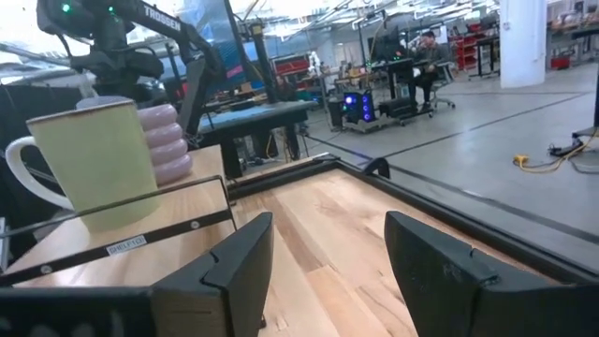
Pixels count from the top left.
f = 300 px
how far away is point (190, 144) from point (470, 31)
a) 6.30 meters b) 20.53 meters c) 11.37 meters
a)
Point (341, 32) or point (190, 144), which one's closer?
a) point (341, 32) b) point (190, 144)
b)
Give the depth of point (344, 45) relative to the camera.
a) 5.25 meters b) 11.50 meters
a)
please estimate depth for point (274, 300)
a) 0.61 meters b) 1.57 meters c) 0.98 meters d) 0.38 meters
d)
Point (348, 281) — depth?
a) 0.19 meters b) 0.38 meters c) 0.79 meters
b)
